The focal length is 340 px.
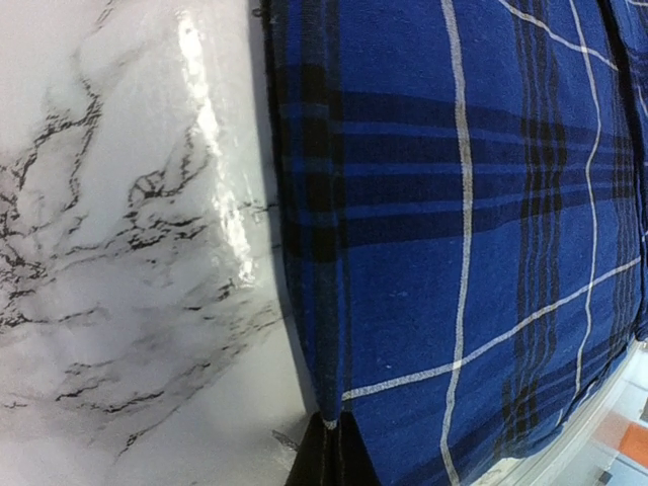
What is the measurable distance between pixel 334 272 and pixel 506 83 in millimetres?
89

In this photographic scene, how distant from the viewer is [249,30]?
0.07 m

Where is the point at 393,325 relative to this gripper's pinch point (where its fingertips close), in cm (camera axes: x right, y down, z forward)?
(1.7, -3.2, 0.2)

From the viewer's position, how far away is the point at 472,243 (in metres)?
0.10

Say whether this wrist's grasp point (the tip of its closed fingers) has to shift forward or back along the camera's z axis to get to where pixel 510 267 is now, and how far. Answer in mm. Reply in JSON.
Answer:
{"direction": "forward", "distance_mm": 23}

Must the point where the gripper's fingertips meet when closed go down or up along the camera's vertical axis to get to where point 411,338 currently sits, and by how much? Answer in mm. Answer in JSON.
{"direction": "up", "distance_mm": 26}

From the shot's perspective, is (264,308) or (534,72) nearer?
(264,308)

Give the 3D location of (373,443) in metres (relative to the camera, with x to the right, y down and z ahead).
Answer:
(0.014, 0.065, 0.102)

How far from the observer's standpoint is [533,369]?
143mm

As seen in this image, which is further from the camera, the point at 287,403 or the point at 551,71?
the point at 551,71

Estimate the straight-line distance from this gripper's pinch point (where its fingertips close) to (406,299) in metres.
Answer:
0.04

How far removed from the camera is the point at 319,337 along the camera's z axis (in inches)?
3.34

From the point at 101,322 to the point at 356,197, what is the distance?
0.07 meters

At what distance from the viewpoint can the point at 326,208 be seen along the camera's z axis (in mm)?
77

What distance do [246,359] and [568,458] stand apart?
0.35 metres

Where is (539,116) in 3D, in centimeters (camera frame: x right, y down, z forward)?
(8.2, -5.2, 11.0)

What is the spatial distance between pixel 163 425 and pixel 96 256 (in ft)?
0.15

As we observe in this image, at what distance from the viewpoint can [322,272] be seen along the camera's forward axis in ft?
0.27

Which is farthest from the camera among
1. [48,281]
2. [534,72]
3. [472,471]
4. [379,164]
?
[472,471]

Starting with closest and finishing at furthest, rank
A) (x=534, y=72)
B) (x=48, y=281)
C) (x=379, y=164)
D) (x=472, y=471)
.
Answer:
(x=48, y=281) → (x=379, y=164) → (x=534, y=72) → (x=472, y=471)

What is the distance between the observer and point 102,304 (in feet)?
0.21

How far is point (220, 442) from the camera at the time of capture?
8.1cm

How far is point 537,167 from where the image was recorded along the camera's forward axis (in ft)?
0.38

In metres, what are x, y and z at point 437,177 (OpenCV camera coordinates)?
(0.030, -0.020, 0.092)

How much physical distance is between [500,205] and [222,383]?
0.335 feet

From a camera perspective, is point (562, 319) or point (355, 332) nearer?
point (355, 332)
